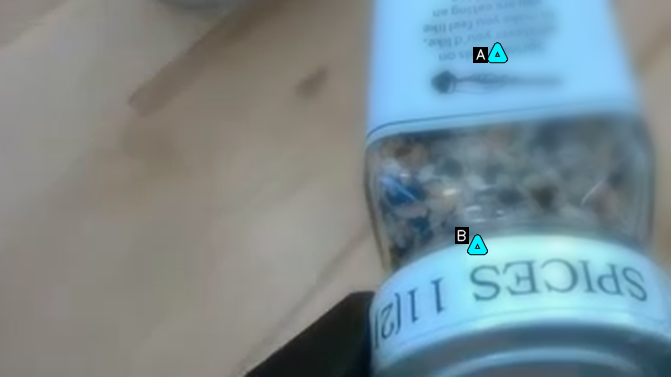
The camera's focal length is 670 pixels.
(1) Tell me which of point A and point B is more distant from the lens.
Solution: Point A
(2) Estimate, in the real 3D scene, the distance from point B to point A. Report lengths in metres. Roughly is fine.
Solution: 0.04 meters
